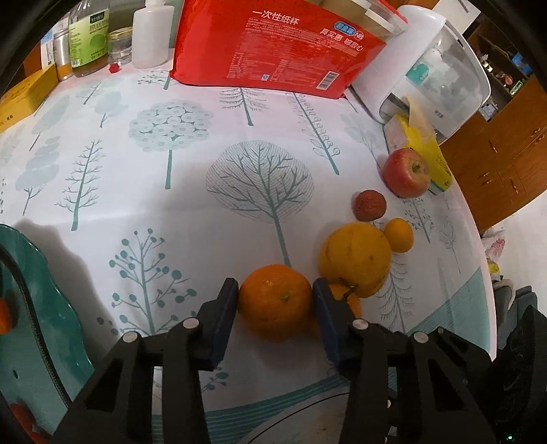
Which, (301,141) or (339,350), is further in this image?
(301,141)

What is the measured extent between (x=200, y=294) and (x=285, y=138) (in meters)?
0.174

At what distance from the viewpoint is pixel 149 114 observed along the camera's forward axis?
0.166m

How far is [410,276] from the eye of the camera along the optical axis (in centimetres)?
19.5

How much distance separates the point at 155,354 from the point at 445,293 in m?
0.328

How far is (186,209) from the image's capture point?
14.3cm

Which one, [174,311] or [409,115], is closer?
[174,311]

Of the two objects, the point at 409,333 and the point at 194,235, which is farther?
the point at 409,333

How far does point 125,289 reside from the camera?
10.7cm

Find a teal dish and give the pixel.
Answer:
(37, 307)

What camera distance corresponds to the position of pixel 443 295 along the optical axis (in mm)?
208

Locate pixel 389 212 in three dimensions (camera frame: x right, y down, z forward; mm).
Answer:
(139, -22, 221)

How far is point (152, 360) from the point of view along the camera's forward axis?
6.3cm

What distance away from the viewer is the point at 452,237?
27.4cm

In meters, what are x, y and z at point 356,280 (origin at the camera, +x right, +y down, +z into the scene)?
(0.053, 0.031, 0.123)

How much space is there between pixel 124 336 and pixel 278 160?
0.184 metres

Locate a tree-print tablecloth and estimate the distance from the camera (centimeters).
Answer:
(164, 204), 13.8 centimeters

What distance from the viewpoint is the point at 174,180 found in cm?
14.8
